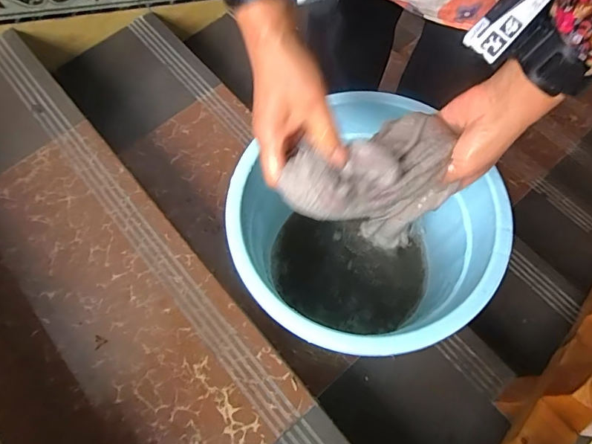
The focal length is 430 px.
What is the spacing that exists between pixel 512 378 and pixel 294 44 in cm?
62.1

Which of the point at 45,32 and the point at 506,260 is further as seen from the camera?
the point at 45,32

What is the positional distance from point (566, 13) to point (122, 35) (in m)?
0.937

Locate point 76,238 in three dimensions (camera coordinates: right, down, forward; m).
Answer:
(-0.330, 0.025, 0.648)

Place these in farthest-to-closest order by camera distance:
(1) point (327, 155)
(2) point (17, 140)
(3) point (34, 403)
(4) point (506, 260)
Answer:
1. (2) point (17, 140)
2. (3) point (34, 403)
3. (4) point (506, 260)
4. (1) point (327, 155)

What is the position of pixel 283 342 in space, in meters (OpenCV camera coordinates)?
(-0.021, 0.199, 0.716)

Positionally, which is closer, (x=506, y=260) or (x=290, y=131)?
(x=290, y=131)

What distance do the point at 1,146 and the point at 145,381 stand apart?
0.562 metres

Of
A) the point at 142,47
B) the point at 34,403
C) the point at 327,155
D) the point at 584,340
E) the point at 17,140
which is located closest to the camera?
the point at 327,155

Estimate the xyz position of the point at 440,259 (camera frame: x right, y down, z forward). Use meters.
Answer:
(0.206, 0.054, 0.622)

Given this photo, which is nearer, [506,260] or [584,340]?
[506,260]

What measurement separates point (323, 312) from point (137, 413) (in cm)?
28.7

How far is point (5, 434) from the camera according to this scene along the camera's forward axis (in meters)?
0.456

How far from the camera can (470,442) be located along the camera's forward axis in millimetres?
653

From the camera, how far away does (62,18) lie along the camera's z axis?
852 millimetres

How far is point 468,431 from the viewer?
661 millimetres

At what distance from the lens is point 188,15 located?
1.052 metres

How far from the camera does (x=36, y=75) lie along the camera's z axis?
771 mm

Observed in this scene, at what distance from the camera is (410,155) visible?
39.6 centimetres

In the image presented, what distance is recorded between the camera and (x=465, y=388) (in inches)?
27.36

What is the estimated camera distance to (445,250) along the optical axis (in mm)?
608

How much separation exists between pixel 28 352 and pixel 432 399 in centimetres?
60.1

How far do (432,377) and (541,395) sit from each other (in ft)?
0.566
